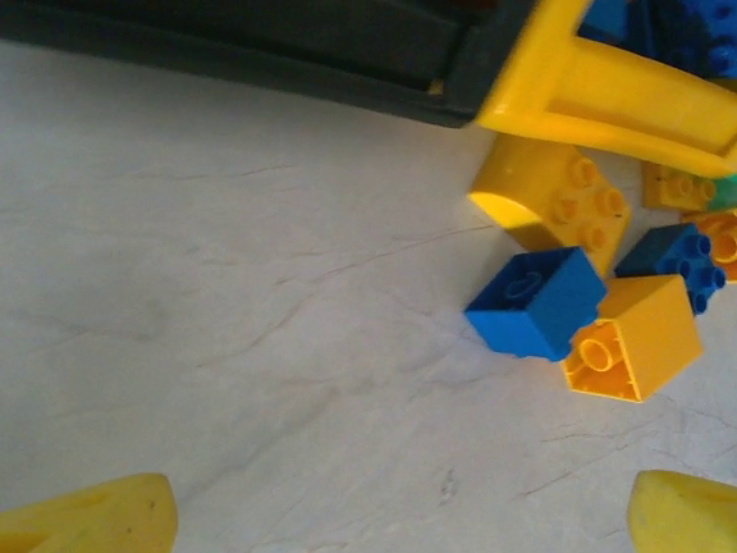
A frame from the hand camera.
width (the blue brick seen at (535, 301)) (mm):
43
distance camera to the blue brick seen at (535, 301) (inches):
5.8
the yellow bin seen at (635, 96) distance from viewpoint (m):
0.146
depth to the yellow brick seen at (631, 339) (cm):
16.5
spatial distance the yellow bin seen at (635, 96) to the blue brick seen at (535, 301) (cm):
6.7
